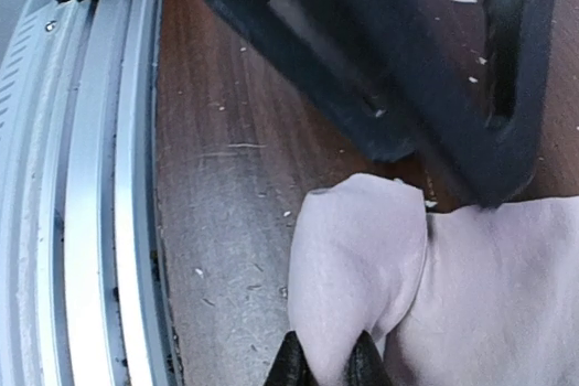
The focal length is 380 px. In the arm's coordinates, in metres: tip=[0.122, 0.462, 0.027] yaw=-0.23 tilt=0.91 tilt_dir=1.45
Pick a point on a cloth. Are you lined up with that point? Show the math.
Cloth: pixel (531, 307)
Going straight down, the gripper lands at: (339, 345)
Error right in the image ≈ 0.057 m
Error up in the image ≈ 0.006 m
Image right, in the arm's axes = (cos(yaw), sin(yaw)) = (cos(-0.23), sin(-0.23)) = (0.974, -0.228)
Image up, in the arm's axes = (-sin(yaw), cos(yaw)) = (0.228, 0.974)
Move = error right × image right + error up × image up = 0.057 × (0.974, -0.228) + 0.006 × (0.228, 0.974) = (0.057, -0.007) m
Goal = tip + move = (0.122, 0.462) + (0.057, -0.007) = (0.179, 0.455) m
Length of the move = √(0.057² + (-0.007)²) = 0.057 m
Lined up (within 0.02 m)? 0.057 ≥ 0.02, so no
